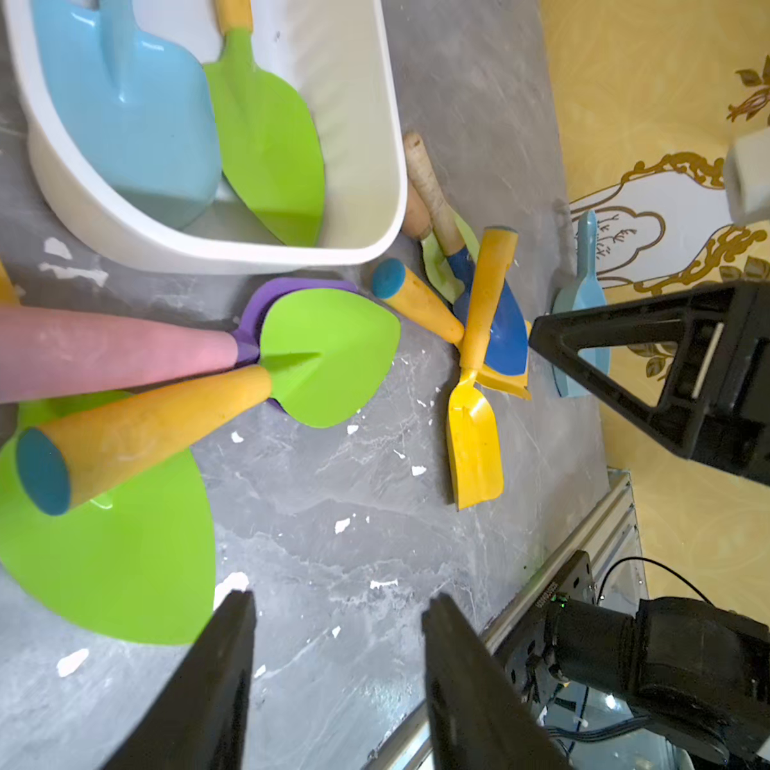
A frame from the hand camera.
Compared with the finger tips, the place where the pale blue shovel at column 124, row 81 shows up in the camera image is higher.
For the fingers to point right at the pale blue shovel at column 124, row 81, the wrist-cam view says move up.
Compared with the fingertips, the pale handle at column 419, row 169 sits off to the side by 66 mm right.
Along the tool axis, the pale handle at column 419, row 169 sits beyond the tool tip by 273 mm.
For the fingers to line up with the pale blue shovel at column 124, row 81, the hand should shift 88 mm left.
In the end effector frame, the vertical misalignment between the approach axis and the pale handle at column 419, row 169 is 72 mm up.
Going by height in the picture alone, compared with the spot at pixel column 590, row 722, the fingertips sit higher.
